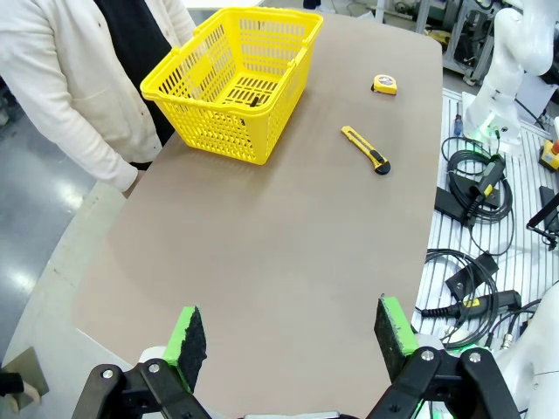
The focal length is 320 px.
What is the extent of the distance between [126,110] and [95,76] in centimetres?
11.7

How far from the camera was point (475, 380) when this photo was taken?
0.07 metres

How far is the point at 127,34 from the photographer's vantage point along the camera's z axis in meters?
0.55

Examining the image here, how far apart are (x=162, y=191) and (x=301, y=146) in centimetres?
30.7

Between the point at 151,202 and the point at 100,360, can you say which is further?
the point at 100,360

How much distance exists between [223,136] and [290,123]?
191mm

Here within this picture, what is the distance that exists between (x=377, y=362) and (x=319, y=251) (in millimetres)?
216

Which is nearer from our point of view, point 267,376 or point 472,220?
point 267,376

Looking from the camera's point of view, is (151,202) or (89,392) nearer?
(89,392)

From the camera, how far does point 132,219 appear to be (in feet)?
1.95

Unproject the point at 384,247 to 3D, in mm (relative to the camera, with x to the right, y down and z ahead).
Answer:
(192, 63, 543)

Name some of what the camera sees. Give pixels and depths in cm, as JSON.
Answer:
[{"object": "table", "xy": [477, 236], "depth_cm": 68.9}, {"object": "basket", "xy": [232, 84], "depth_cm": 76.6}]

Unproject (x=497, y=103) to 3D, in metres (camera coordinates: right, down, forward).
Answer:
(0.648, -0.322, 0.734)

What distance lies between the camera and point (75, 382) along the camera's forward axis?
3.833 feet

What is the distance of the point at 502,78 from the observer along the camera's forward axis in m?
0.67

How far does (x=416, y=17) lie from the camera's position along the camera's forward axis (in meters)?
2.48

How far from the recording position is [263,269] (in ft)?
1.76

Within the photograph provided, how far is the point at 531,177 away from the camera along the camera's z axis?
0.76m
